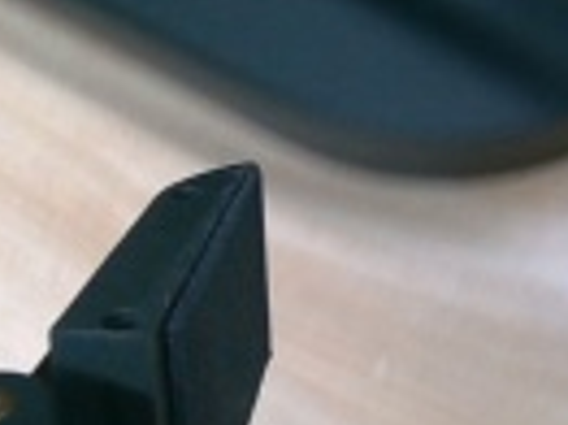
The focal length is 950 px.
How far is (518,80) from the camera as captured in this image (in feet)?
0.695

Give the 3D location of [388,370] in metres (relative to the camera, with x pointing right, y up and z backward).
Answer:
(0.023, -0.034, -0.203)

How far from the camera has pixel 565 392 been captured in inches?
7.58

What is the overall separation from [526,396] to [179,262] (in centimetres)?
12.9

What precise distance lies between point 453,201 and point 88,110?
0.299 feet

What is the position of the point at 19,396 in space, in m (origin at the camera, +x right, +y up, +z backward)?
(-0.019, -0.014, -0.074)

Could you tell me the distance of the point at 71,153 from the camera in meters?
0.235

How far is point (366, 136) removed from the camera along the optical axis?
0.630ft

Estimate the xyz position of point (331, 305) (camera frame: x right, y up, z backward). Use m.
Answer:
(0.011, -0.021, -0.209)

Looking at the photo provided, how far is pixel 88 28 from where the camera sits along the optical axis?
0.239 metres

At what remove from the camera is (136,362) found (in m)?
0.074

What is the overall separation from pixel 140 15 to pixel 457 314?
10.8 centimetres

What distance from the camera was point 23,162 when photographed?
0.777 feet

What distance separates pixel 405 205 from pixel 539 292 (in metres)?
0.036

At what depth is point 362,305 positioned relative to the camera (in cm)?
20.8

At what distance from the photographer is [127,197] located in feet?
0.748
